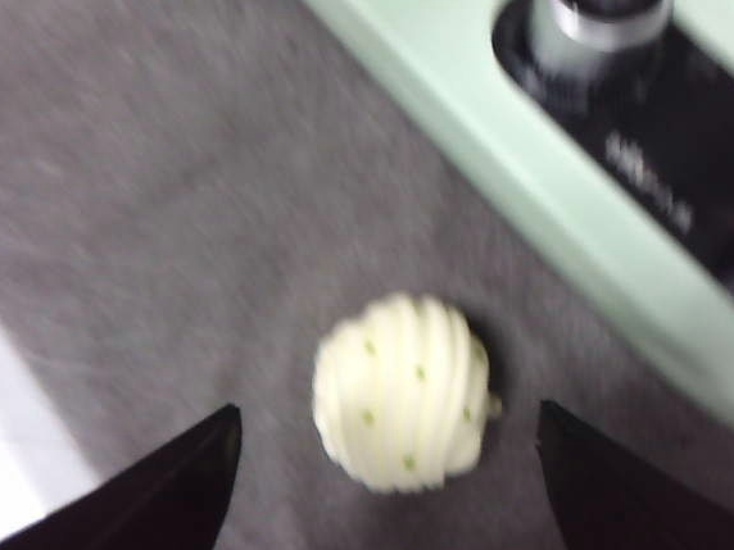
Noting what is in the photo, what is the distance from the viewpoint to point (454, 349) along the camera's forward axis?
16.9 cm

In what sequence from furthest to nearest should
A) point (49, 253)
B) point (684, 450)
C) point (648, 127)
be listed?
1. point (49, 253)
2. point (684, 450)
3. point (648, 127)

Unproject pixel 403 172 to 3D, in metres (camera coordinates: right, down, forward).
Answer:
(0.013, -0.037, 0.210)

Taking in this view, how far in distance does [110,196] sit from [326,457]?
0.395 feet

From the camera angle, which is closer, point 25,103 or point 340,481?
point 340,481

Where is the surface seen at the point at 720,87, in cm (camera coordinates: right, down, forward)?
(9.4, -5.0, 15.3)

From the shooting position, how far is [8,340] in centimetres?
20.0

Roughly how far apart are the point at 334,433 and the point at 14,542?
0.10 m

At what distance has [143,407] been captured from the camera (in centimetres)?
19.1

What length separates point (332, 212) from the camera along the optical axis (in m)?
0.21

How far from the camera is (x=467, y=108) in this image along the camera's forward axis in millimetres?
156

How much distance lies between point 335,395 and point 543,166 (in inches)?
3.40

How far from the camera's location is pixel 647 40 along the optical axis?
5.58 inches

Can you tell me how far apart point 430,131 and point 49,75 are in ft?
0.50

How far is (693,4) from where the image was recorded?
0.16m

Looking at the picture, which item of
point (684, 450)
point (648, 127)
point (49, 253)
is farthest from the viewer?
point (49, 253)

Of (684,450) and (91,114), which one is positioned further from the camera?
(91,114)

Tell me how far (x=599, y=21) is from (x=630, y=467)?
10.4 cm

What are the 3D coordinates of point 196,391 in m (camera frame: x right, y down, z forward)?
(-0.056, 0.038, 0.191)

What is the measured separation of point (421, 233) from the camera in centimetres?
20.3

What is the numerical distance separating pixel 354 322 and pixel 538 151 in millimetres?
74

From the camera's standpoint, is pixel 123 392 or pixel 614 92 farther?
pixel 123 392

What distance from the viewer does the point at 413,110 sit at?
0.18 metres
